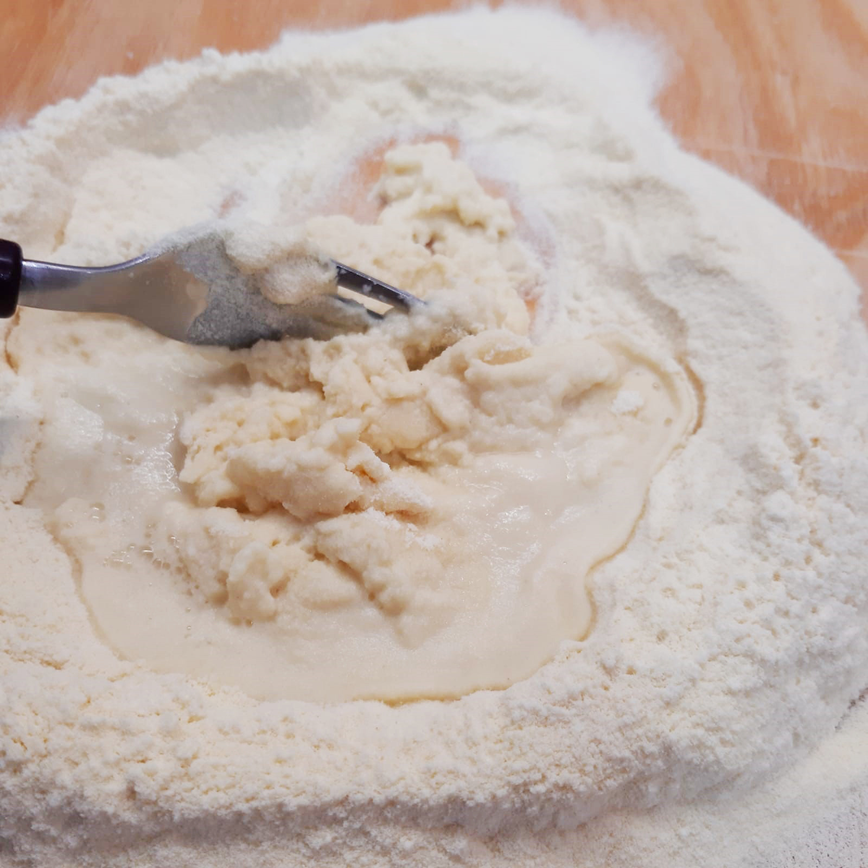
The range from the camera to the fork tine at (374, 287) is 257 millimeters.
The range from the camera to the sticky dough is 242 millimeters.
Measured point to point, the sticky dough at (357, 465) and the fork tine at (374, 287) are 48 millimeters apart.
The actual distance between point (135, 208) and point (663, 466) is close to 168 millimeters.
